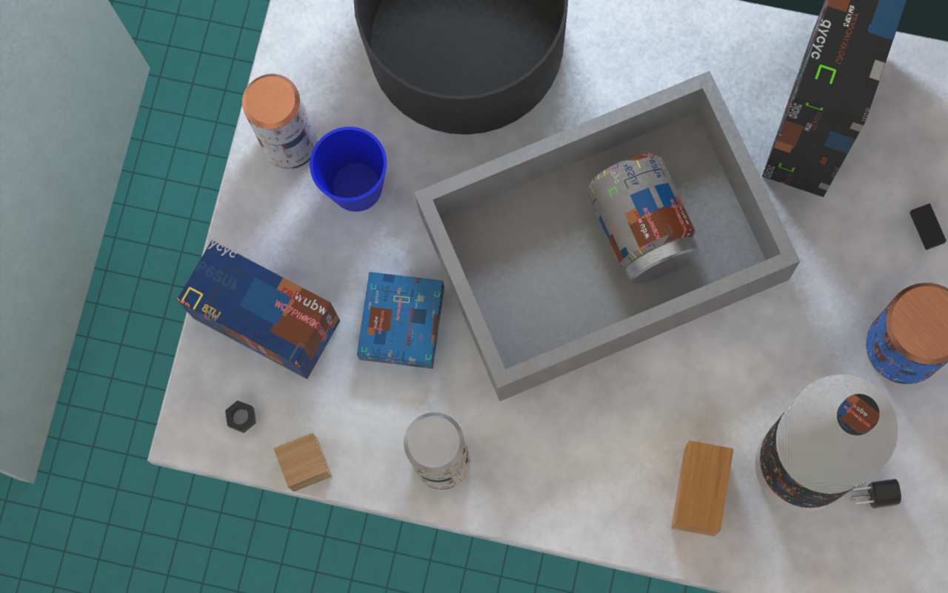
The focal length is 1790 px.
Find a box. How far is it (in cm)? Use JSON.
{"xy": [259, 309], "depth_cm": 163.9}
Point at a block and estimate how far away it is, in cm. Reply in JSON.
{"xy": [302, 462], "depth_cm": 165.1}
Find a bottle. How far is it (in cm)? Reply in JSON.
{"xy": [826, 443], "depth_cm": 140.9}
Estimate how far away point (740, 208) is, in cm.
172.5
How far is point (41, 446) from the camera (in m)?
2.36
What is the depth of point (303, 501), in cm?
234.6
